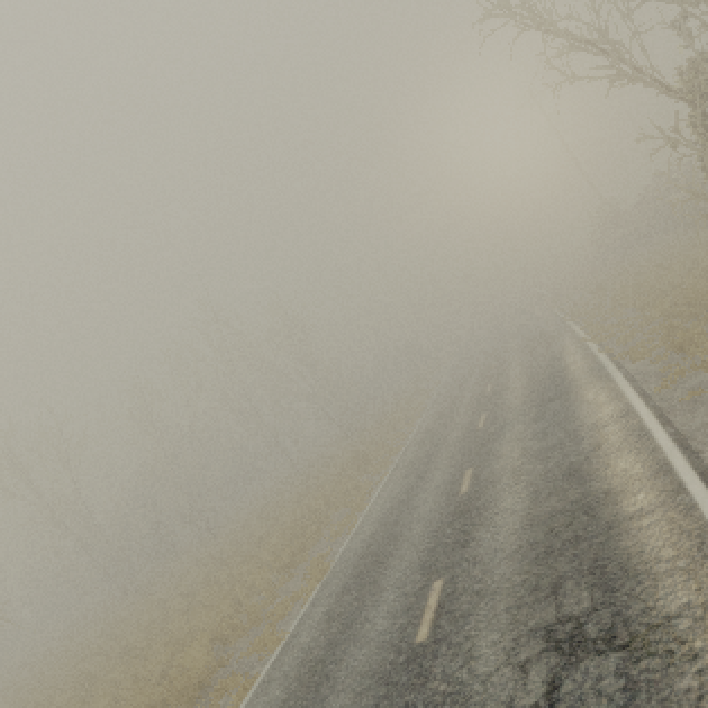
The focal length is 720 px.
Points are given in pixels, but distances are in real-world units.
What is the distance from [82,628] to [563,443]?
98.1 feet

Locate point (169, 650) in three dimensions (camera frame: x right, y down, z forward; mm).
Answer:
(-4532, 7208, 16907)

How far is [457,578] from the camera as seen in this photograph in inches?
411

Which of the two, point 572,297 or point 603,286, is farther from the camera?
point 572,297

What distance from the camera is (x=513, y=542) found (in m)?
10.5

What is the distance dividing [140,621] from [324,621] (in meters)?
15.8

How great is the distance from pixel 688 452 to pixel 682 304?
11.1m

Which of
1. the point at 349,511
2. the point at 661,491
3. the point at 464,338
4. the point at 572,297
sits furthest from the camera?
the point at 464,338

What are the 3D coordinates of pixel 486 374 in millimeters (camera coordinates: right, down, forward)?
(5357, 920, 31293)

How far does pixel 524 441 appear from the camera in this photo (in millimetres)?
15860

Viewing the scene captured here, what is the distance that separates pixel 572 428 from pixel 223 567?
1492cm

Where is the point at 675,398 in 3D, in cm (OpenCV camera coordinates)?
(550, 82, 1340)

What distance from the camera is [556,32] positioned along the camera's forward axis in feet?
47.9

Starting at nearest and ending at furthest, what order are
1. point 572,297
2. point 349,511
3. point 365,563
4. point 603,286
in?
point 365,563 → point 349,511 → point 603,286 → point 572,297

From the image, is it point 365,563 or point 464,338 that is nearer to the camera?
point 365,563

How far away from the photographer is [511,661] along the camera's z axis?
740 centimetres

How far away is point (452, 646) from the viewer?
8462mm

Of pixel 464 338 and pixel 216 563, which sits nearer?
pixel 216 563

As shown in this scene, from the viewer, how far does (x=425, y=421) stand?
97.5 ft

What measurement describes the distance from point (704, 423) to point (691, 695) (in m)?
6.54

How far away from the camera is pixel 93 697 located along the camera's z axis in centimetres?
1890

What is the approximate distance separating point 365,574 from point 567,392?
7489 millimetres
